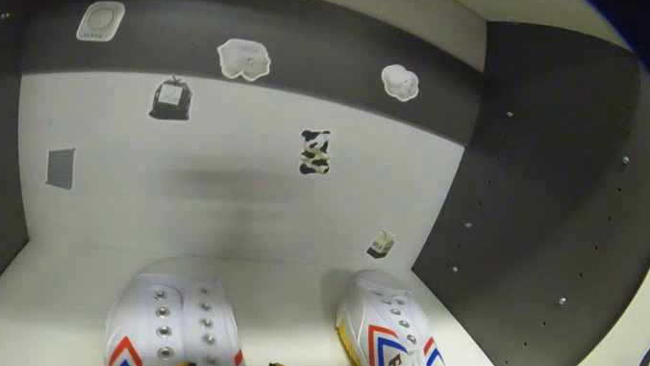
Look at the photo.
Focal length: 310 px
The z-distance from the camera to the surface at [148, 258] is 0.26 m.
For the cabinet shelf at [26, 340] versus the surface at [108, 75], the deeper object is the surface at [108, 75].
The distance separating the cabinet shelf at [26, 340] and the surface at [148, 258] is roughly 0.15 m.
